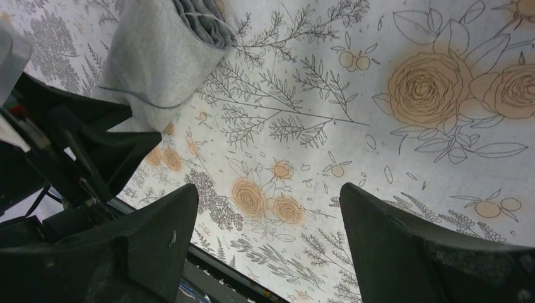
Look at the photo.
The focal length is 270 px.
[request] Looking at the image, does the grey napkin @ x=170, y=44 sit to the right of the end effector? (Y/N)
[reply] N
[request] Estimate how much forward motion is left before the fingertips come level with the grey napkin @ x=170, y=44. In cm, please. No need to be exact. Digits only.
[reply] 12
